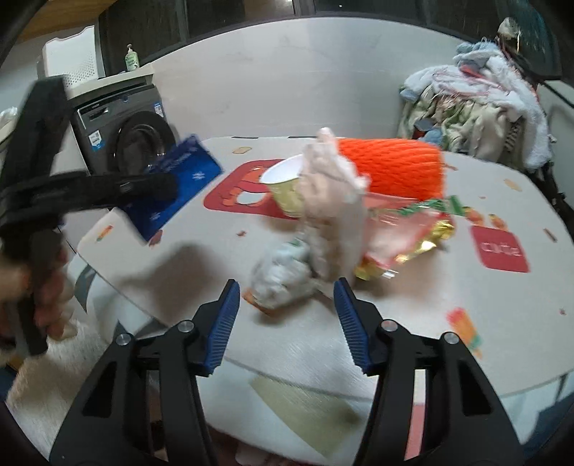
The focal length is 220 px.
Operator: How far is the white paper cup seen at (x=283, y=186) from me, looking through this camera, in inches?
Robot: Its depth is about 9.6 inches.
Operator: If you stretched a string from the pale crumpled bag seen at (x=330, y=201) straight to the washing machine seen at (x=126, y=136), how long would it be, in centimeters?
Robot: The distance is about 107.0 centimeters.
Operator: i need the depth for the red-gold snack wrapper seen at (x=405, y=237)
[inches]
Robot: Maybe 6.6 inches.
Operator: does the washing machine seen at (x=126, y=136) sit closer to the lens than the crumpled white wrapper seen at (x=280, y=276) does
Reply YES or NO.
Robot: NO
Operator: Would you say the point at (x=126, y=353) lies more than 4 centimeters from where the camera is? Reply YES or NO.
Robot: YES
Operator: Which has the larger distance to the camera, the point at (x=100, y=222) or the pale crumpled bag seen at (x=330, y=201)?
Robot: Farther: the point at (x=100, y=222)
